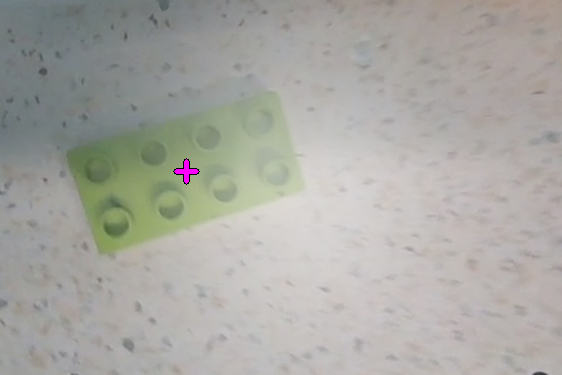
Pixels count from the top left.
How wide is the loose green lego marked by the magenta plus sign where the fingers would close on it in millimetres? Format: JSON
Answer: {"result_mm": 31}
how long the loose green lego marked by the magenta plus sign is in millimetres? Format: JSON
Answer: {"result_mm": 63}
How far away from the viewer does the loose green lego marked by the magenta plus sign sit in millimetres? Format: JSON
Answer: {"result_mm": 174}
